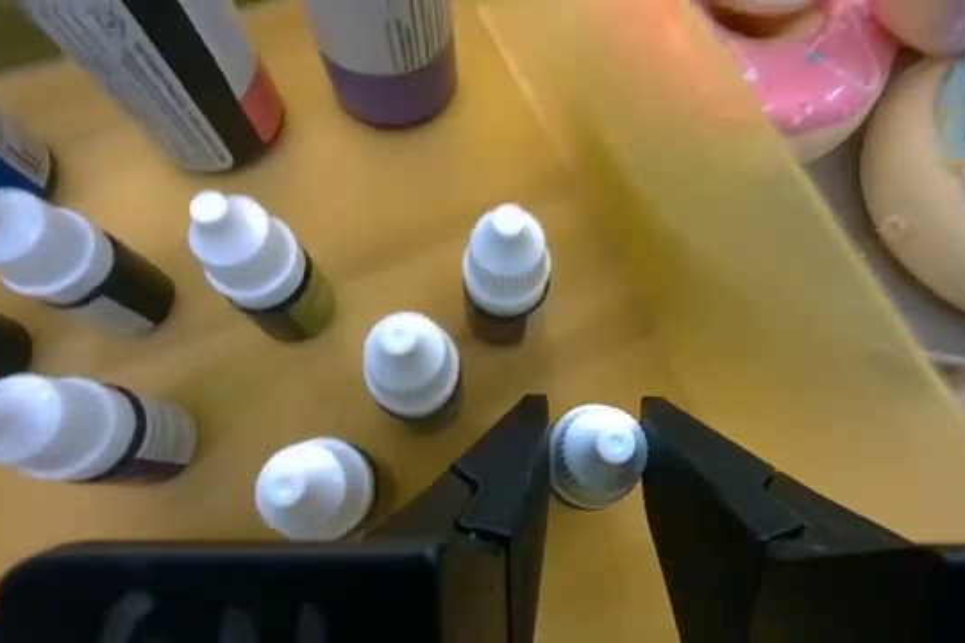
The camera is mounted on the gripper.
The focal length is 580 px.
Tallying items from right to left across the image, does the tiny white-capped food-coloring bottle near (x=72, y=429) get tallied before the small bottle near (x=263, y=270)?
no

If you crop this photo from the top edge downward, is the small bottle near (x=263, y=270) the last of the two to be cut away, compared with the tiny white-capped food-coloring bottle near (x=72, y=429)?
no

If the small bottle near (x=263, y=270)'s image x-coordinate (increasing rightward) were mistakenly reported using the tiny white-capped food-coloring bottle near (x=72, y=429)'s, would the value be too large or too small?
too small

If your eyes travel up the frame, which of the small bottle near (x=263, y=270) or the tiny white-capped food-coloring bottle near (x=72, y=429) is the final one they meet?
the small bottle

